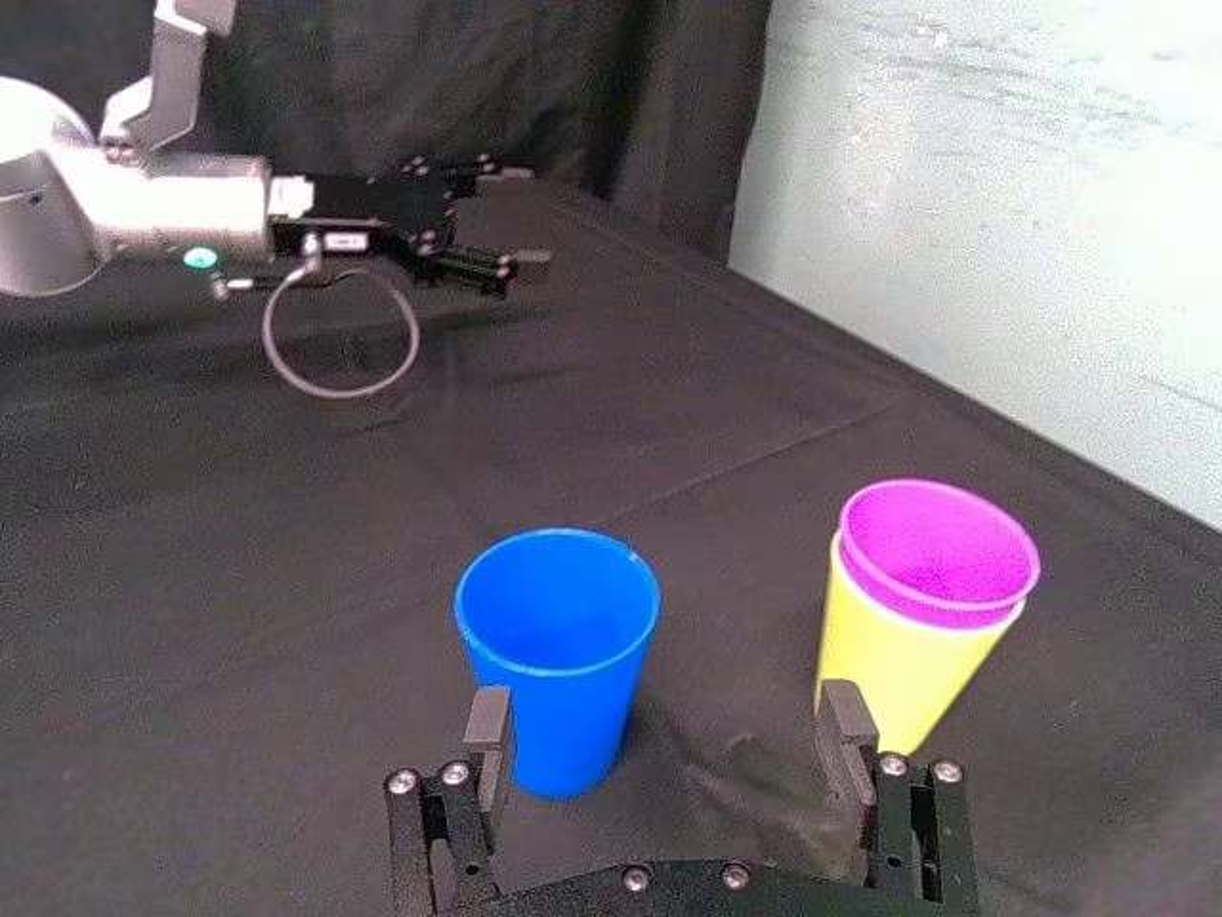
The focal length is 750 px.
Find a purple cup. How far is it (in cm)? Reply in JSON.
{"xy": [930, 549], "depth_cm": 28.2}
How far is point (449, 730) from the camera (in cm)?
29.0
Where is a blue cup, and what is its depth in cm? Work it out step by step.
Location: (558, 606)
Opposite edges: (533, 531), (611, 765)
Size in the image = √((611 − 533)² + (765 − 531)²) = 247 px
Real size ≈ 8.8 cm
Distance from the camera = focal length × real size / size in the image = 750 × 8.8 / 247 = 26.7 cm
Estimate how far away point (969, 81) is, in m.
0.719
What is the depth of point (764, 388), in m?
0.516
